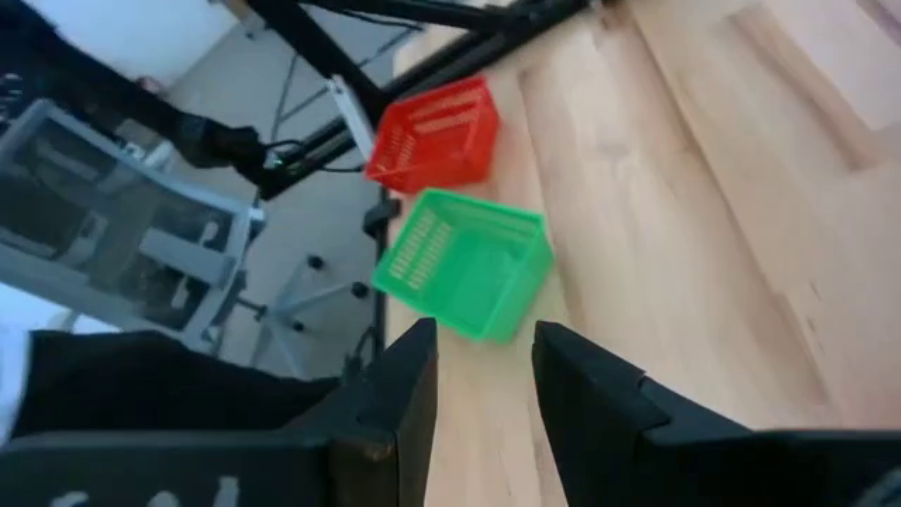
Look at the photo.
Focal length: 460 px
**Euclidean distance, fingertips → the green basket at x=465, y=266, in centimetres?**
That's about 35.7 cm.

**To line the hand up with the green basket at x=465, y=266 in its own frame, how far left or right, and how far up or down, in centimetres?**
Go 0.8 cm to the right and 11.7 cm down.

